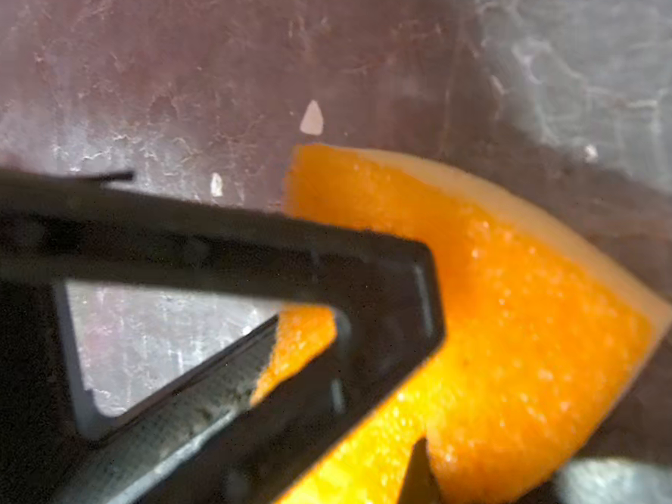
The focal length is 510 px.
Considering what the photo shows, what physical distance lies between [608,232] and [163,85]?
0.160 m

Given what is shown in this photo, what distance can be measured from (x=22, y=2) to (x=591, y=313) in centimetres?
33.4

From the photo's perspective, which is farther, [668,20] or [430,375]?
[430,375]

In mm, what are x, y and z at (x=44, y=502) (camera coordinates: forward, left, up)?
(113, 51, -42)

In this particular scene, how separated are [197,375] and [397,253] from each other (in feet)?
0.209

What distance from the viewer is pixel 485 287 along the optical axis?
0.079 meters

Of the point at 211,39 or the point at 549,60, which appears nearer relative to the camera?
the point at 549,60

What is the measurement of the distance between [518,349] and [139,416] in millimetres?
78

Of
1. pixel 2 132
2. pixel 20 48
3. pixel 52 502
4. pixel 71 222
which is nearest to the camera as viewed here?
pixel 71 222

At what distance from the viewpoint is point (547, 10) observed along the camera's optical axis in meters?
0.080

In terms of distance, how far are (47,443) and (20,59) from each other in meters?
0.262

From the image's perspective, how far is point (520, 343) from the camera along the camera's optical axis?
0.251 feet

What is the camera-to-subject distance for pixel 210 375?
4.60 inches

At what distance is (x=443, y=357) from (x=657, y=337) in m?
0.033

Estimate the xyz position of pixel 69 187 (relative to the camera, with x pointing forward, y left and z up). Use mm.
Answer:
(56, 25, 6)

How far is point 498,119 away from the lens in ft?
0.296

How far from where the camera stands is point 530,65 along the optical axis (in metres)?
0.084

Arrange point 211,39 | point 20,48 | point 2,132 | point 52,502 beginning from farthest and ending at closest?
point 2,132 → point 20,48 → point 211,39 → point 52,502

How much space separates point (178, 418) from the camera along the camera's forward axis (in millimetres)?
117

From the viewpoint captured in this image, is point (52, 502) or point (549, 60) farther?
point (52, 502)

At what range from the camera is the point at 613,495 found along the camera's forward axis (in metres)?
0.082

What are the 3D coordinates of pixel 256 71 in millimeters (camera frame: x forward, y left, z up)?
(146, 21, 48)

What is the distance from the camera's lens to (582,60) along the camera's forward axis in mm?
77
